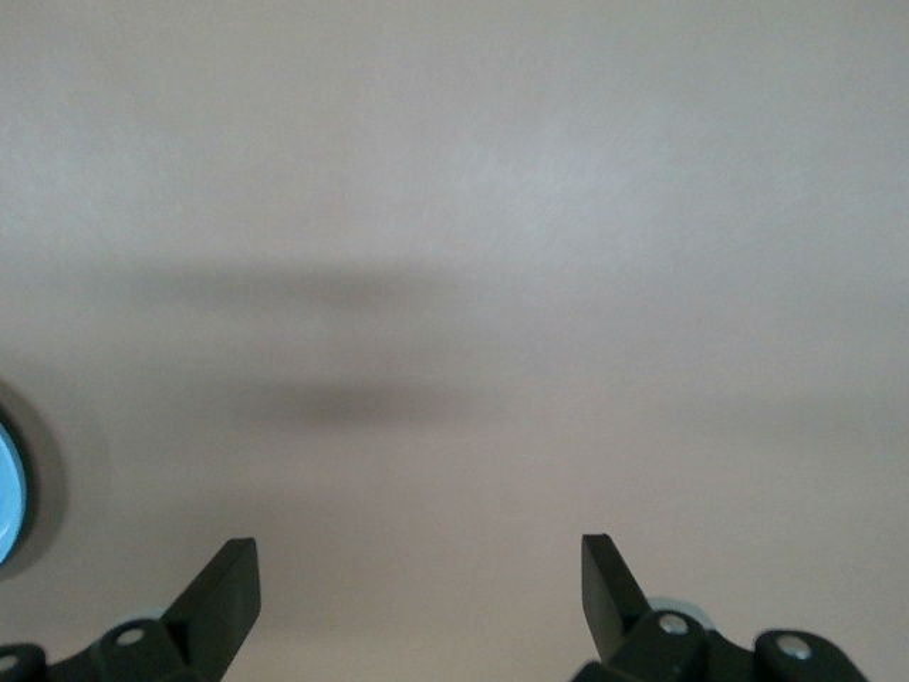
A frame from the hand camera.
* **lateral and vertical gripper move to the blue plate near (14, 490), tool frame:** left: 33.9cm, down: 8.8cm
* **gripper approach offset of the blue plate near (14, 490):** 26.4cm
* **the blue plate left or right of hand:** left
